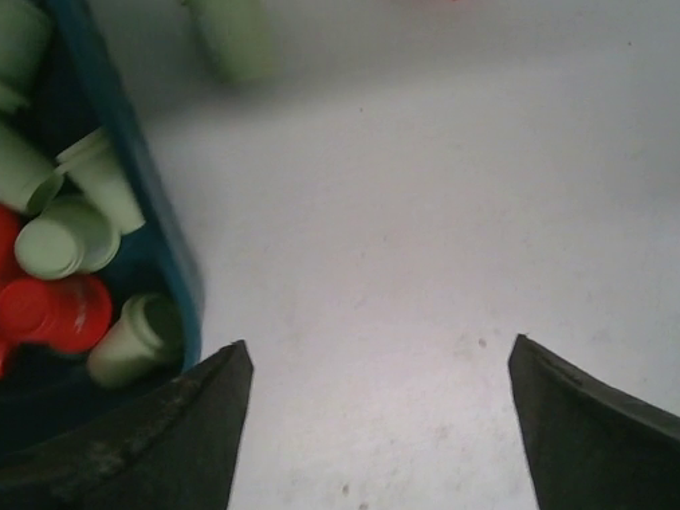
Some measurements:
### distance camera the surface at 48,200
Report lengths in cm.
Approximately 23.6 centimetres

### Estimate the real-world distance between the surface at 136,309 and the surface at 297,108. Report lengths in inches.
Approximately 4.7 inches

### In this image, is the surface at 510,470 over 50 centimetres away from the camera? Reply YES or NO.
NO

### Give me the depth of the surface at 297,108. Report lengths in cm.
Approximately 24.8 centimetres

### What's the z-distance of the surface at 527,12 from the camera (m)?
Approximately 0.242 metres

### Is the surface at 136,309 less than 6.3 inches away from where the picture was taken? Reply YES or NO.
NO

